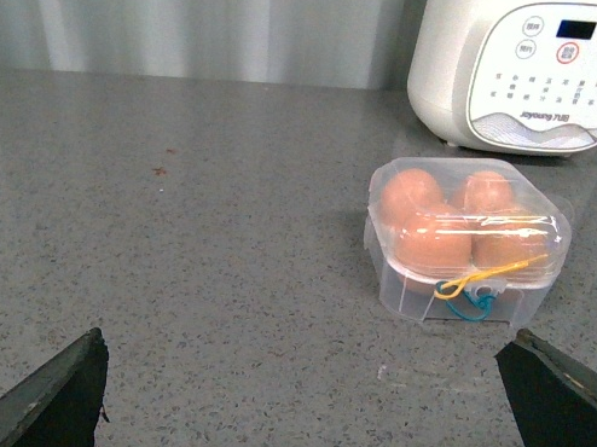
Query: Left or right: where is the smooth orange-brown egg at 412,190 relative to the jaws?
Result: Right.
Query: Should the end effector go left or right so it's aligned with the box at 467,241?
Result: Right.
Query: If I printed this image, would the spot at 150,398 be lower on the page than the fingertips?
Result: Yes.
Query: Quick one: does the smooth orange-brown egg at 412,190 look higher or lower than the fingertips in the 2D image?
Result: Higher.
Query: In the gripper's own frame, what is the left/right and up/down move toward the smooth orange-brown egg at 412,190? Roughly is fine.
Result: 0.08 metres to the right; 0.04 metres down.
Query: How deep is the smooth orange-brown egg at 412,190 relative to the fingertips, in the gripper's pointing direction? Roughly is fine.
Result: Approx. 0.18 metres.
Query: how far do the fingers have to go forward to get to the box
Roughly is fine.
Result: Approx. 0.14 metres.
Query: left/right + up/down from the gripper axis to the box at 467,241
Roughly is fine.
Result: 0.10 metres to the right; 0.06 metres down.
